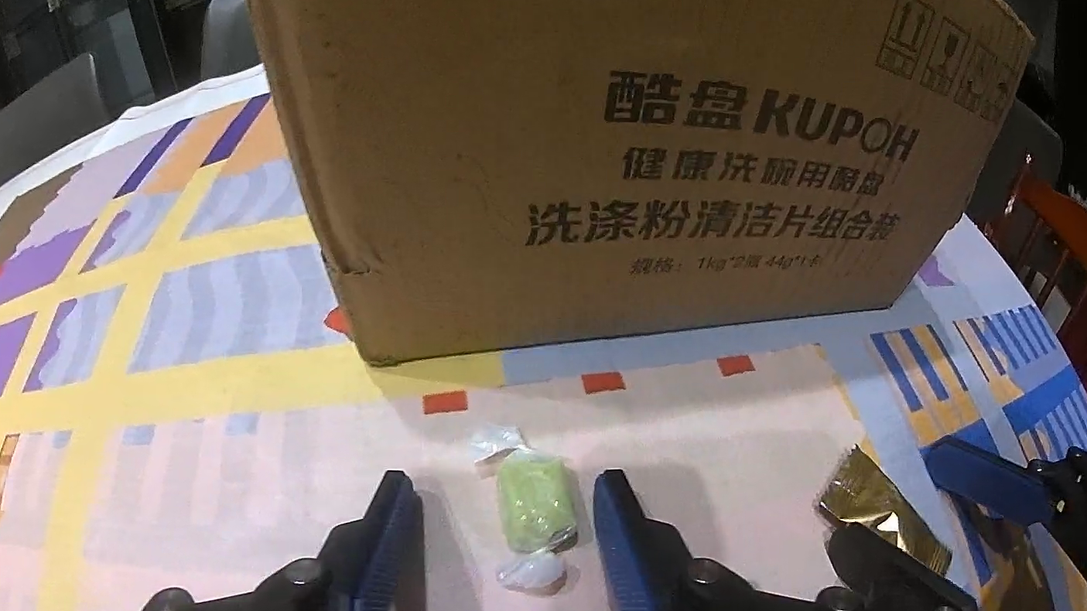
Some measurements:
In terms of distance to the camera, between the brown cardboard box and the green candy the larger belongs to the green candy.
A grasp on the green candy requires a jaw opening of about 0.7 inches.
